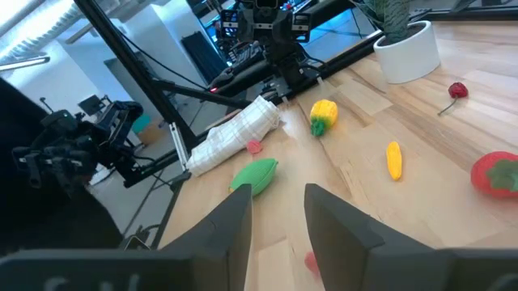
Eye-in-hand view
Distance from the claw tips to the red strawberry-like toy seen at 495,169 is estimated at 0.212 meters.
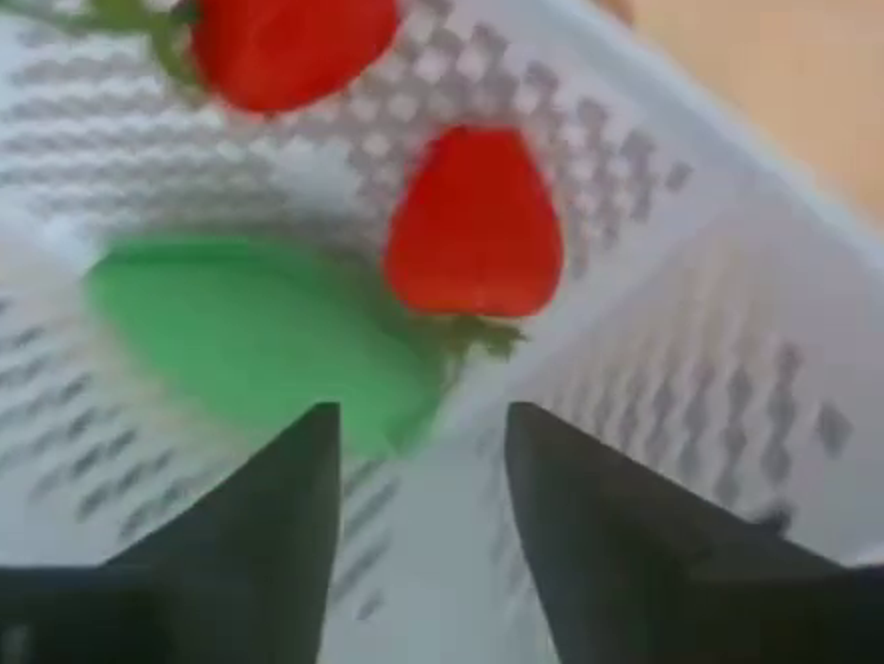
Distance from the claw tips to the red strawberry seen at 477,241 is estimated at 0.045 meters.
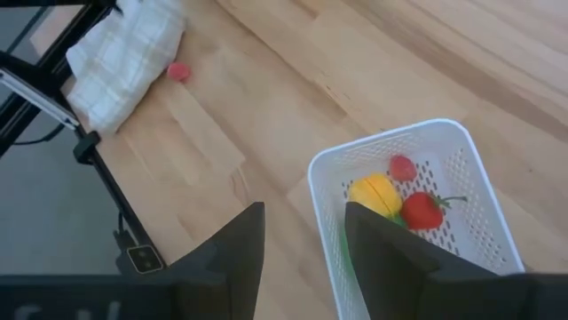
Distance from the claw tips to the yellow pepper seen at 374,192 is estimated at 0.213 meters.
